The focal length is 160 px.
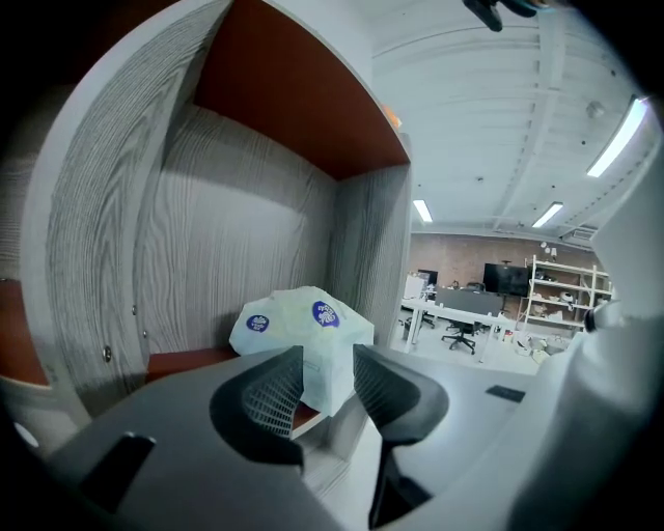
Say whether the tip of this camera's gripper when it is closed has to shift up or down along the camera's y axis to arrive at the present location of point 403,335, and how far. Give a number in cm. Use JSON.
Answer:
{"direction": "down", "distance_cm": 135.3}

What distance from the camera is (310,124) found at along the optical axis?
0.445 feet

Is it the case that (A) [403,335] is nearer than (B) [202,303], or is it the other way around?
(B) [202,303]

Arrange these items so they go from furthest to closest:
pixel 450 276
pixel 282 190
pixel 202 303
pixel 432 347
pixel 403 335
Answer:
pixel 450 276, pixel 403 335, pixel 432 347, pixel 282 190, pixel 202 303

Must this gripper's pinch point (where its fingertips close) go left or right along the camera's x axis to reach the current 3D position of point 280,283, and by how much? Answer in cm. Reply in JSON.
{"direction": "left", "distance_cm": 7.8}

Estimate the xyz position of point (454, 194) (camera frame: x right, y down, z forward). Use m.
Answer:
(2.623, -1.539, 2.689)

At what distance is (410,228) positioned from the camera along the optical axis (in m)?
0.19

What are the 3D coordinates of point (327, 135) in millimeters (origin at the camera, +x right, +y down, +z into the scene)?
(-6, -152, 151)

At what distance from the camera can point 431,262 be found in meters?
4.43

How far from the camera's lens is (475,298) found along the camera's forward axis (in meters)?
1.58

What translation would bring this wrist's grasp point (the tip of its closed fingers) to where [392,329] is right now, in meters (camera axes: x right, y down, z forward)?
(0.071, 0.030, 0.081)

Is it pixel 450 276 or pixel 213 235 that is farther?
pixel 450 276

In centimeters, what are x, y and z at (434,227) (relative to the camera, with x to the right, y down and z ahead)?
(311.5, -117.9, 425.2)

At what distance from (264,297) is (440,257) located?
17.515ft

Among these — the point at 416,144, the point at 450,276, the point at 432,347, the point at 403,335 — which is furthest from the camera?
the point at 450,276

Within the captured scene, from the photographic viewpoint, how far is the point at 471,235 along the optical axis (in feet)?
12.37

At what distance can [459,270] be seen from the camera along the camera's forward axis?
397.4cm

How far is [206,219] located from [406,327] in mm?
3531

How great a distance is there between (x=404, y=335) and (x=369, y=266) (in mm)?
3263

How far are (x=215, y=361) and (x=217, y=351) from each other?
0.02 m

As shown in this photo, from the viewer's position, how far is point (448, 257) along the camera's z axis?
13.625ft

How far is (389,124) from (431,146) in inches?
102.73

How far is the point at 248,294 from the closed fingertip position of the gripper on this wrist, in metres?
0.13

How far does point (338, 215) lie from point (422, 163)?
9.428 ft

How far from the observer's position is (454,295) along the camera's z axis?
1.76m

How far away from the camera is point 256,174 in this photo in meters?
0.16

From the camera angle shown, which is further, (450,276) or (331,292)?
(450,276)
